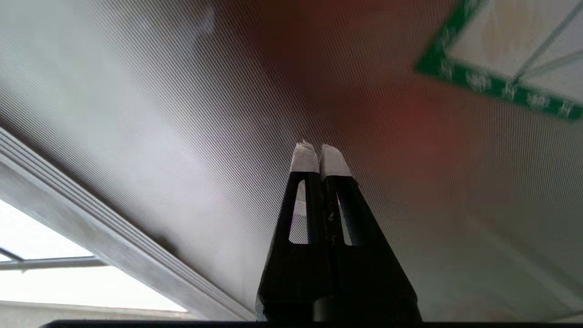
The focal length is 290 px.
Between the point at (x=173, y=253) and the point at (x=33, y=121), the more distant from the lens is the point at (x=173, y=253).
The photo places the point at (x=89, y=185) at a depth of 86.4 cm.
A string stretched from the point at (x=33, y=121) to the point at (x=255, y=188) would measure 55.9 cm.
